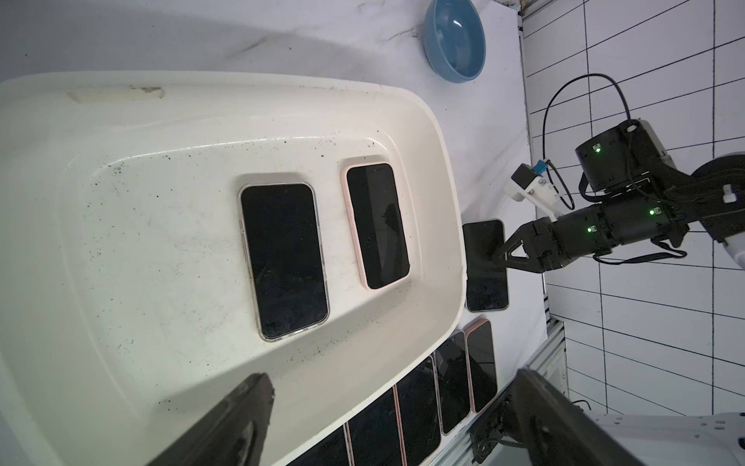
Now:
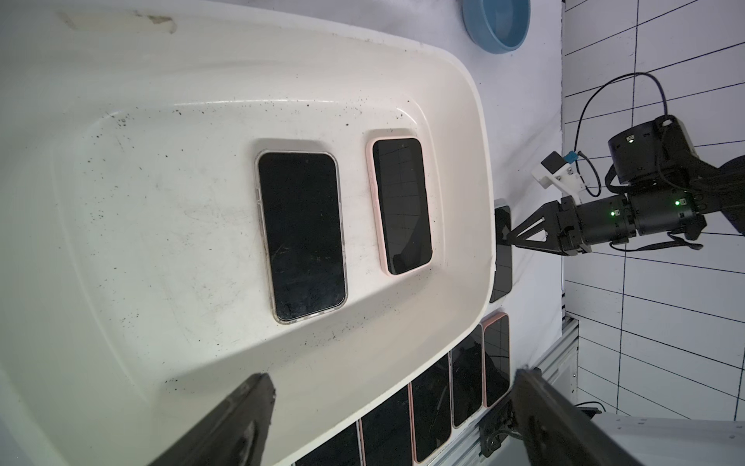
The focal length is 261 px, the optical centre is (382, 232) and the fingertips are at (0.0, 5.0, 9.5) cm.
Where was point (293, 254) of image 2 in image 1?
[276, 276]
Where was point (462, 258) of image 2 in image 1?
[437, 270]
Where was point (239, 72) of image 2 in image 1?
[220, 120]
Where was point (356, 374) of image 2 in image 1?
[339, 385]
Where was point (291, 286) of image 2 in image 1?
[276, 306]
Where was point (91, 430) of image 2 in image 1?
[92, 446]
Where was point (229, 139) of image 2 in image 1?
[214, 177]
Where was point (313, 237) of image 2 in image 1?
[294, 259]
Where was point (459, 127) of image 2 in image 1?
[425, 152]
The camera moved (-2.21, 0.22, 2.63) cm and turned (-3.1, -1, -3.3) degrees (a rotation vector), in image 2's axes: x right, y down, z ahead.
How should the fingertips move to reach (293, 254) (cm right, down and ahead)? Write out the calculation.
Match in image 1: (276, 276)
Lens distortion: small
Without the rotation = (276, 276) rotated by (3.1, 1, 3.3) degrees = (280, 255)
Parallax in x = 280 - 293 = -13 px
Pixels from centre = 280 - 382 = -102 px
Depth = (focal length * move right - pixels from centre * move ahead) / parallax = (261 * (-2.21) - (-102) * 2.63) / (-13) = (-576.81 - (-268.26)) / (-13) = -308.55 / (-13) = 23.7 cm
Right of the camera = (x - centre x) * depth / focal length = (293 - 382) * 23.7 / 261 = -8.1 cm
Down from the camera = (y - centre y) * depth / focal length = (254 - 232) * 23.7 / 261 = 2.0 cm
Offset = (right, down, depth) - fingertips = (-8.1, 2.0, 23.7) - (0.0, 5.0, 9.5) = (-8.1, -3.0, 14.2) cm
Between the fingers? no
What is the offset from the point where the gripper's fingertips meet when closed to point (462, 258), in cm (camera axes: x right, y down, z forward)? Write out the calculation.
Match in image 1: (437, 270)
Lens distortion: small
Without the rotation = (437, 270) rotated by (3.1, 1, 3.3) degrees = (440, 259)
Parallax in x = 440 - 462 = -22 px
Pixels from centre = 440 - 382 = 58 px
Depth = (focal length * move right - pixels from centre * move ahead) / parallax = (261 * (-2.21) - 58 * 2.63) / (-22) = (-576.81 - 152.54) / (-22) = -729.35 / (-22) = 33.2 cm
Right of the camera ~ 10.2 cm
Down from the camera ~ 3.1 cm
Offset = (right, down, depth) - fingertips = (10.2, 3.1, 33.2) - (0.0, 5.0, 9.5) = (10.2, -1.9, 23.7) cm
Between the fingers? no
